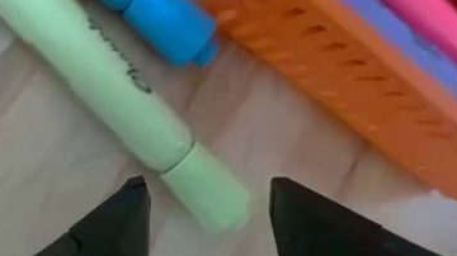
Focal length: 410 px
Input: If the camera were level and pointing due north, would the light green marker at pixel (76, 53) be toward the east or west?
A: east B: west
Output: B: west
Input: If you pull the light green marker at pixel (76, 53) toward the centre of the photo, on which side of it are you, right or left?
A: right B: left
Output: A: right
